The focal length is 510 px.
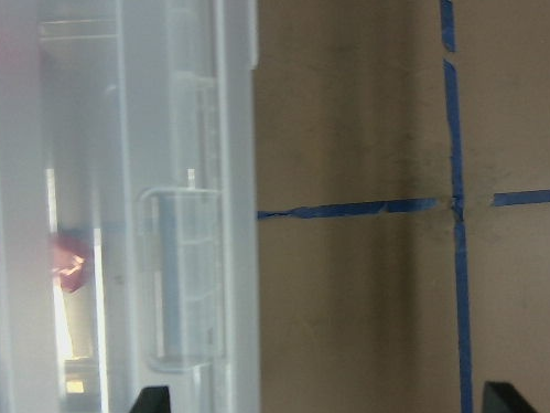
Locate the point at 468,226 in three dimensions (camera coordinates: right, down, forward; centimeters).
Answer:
(15.9, 1.7, 41.2)

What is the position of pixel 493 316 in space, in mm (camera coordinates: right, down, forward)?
(181, 91, 417)

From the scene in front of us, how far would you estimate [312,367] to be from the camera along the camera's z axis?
0.42 meters

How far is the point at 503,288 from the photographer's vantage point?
0.41 m

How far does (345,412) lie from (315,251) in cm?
13.9

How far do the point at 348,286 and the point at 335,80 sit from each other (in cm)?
16.8

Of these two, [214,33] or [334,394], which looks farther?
[334,394]

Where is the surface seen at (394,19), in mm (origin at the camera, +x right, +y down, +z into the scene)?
(95, -149, 403)

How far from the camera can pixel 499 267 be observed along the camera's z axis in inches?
16.29

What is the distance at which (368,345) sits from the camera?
0.42 metres

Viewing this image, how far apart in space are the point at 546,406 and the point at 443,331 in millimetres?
110

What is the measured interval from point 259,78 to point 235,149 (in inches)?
7.42

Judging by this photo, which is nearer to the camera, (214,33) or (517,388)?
(214,33)

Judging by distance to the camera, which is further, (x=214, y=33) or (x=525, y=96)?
(x=525, y=96)

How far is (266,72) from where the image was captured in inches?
16.12

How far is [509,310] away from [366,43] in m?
0.25

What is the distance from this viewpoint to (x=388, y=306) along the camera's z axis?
41.9cm

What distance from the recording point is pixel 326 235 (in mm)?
417

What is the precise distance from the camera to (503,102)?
0.40 metres

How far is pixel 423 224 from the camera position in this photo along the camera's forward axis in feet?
1.36

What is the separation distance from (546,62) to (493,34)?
48 millimetres
